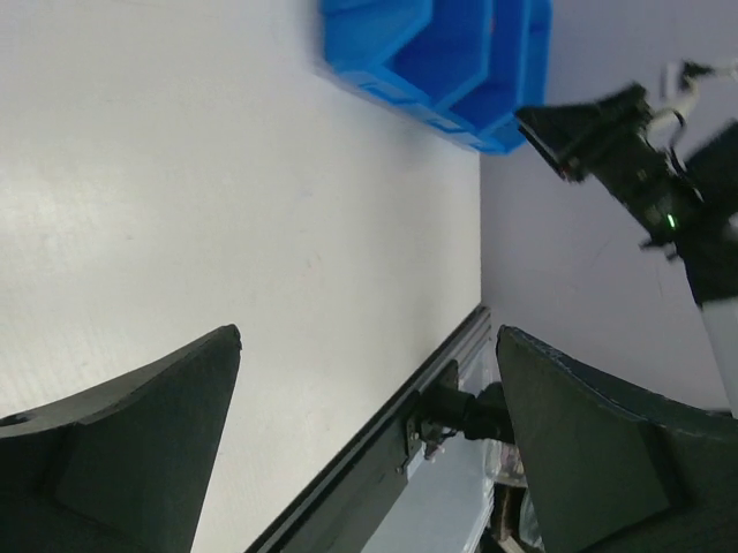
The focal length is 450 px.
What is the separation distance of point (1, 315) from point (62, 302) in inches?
1.16

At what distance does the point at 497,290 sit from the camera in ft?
3.120

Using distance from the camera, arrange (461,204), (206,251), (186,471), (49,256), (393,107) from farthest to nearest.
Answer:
1. (461,204)
2. (393,107)
3. (206,251)
4. (49,256)
5. (186,471)

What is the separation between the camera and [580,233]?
2.721 feet

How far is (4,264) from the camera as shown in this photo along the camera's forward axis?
0.765 feet

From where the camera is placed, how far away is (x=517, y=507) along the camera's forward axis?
6.755 feet

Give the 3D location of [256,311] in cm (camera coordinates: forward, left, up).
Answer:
(39.3, 10.0, -2.4)

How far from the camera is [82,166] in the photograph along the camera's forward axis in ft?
0.853

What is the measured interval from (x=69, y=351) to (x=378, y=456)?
0.436 m

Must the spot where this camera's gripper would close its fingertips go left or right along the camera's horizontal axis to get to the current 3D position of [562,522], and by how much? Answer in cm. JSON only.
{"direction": "right", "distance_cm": 4.4}

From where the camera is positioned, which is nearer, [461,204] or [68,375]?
[68,375]

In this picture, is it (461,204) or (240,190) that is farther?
(461,204)

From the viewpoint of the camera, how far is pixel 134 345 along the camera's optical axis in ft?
0.982

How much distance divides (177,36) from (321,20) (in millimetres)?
166

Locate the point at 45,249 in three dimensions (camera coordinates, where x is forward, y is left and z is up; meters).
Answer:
(0.249, 0.182, 0.019)

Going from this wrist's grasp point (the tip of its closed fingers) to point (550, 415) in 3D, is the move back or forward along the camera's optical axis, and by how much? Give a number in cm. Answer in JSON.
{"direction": "back", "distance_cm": 4.5}

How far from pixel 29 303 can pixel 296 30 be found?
304 mm

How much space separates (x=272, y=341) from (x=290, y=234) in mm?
100

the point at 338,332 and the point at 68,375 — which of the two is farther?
the point at 338,332

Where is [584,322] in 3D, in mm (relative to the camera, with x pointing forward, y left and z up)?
(879, -414, -74)

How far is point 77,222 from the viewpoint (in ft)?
0.858

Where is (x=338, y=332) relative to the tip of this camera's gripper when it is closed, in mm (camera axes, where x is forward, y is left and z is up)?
(353, 35, -37)

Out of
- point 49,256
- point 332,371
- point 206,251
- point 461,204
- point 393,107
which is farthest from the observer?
point 461,204

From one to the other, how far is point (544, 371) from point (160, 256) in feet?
0.909

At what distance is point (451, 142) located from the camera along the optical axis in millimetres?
704

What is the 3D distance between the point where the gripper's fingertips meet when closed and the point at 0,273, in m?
0.210

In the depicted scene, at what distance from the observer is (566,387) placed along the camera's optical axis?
0.096m
